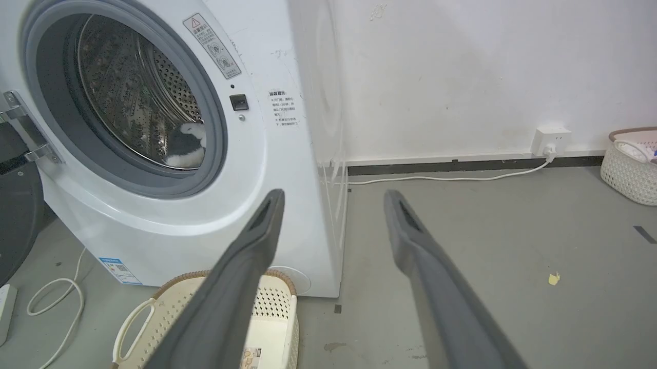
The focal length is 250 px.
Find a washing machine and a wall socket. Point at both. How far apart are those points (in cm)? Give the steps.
Washing machine: at (172, 109), depth ≈ 63.5 cm
Wall socket: at (551, 135), depth ≈ 79.5 cm
Difference in the image plane ≈ 112.9 cm
Depth difference = 79.5 - 63.5 = 16.0 cm
Total distance = sqrt(difference in the image plane^2 + depth difference^2) = sqrt(112.9^2 + 16.0^2) = 114.0 cm
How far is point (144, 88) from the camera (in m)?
0.620
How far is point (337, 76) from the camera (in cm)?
70.8
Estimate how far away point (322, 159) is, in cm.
41.9
